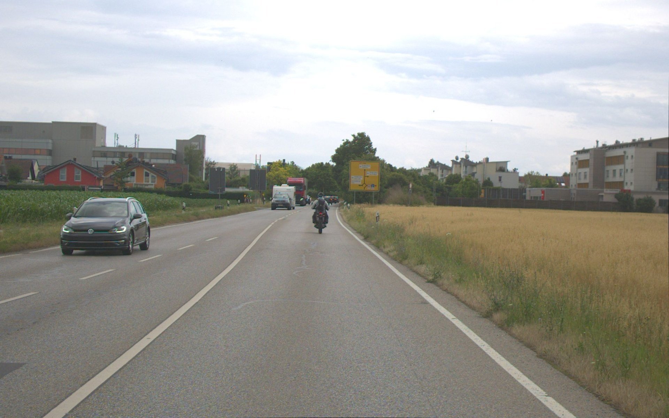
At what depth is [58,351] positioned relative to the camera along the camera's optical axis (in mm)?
11761

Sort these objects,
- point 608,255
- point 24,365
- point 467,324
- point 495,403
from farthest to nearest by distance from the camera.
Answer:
point 608,255 > point 467,324 > point 24,365 > point 495,403

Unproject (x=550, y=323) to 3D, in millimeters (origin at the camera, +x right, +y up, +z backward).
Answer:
(2334, -1260, -12763)

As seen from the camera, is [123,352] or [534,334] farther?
[534,334]

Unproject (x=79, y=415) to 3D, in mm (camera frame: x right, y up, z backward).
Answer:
(-1776, -1471, -8404)

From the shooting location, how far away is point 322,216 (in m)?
50.8

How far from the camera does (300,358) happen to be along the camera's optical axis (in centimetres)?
1167

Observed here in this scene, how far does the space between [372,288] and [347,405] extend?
40.2ft

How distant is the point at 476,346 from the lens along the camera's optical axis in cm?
1307

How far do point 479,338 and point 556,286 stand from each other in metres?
4.26

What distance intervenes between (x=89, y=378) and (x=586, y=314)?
21.6 ft

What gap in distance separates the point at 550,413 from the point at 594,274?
357 inches

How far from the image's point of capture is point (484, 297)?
18.7 metres

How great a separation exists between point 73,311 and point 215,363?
5.14 m

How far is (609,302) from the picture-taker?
1511 cm

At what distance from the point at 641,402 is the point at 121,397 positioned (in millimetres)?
3934

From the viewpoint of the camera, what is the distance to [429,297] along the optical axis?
1973 centimetres

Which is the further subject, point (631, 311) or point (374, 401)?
point (631, 311)

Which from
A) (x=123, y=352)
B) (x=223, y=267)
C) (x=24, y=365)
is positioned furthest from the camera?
(x=223, y=267)

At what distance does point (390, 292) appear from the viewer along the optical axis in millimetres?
20713

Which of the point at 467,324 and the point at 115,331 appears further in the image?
the point at 467,324

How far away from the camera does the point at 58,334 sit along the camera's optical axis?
1315 cm

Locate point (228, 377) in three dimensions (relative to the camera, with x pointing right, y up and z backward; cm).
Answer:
(-89, -149, -1032)
